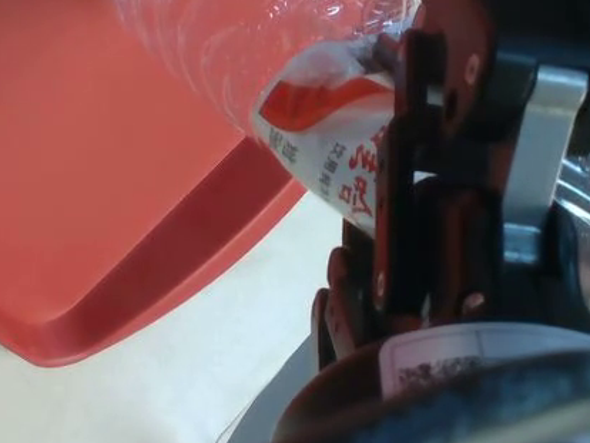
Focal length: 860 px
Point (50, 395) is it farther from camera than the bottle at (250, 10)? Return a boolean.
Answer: true
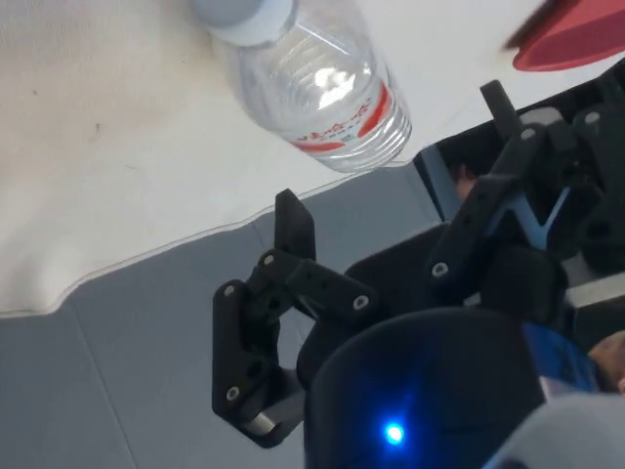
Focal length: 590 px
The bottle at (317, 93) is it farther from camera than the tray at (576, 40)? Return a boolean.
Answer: false
